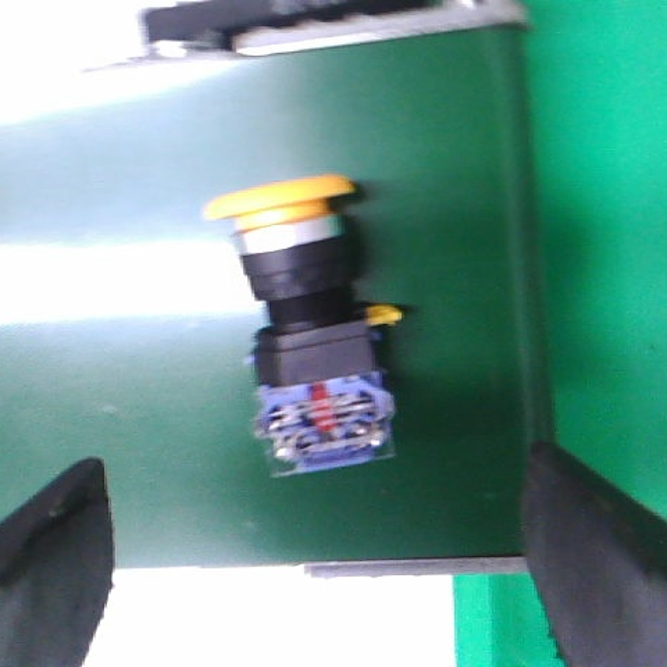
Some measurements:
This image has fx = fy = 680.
Prompt: Before approaching the button at (305,327), how far must I move horizontally and vertically to be lined up (cm)?
Response: Roughly 0.5 cm left and 0.7 cm up.

Prompt: aligned with the dark green belt at (81,389) within 4 cm?
Response: No

Prompt: How much further along its pointing direction must the tool tip go to reach the level of the dark green belt at (81,389) (cm)?
Response: About 8.7 cm along the axis.

Prompt: In this picture, how far from the camera is the button at (305,327) (cm)?
Response: Depth: 17.6 cm.

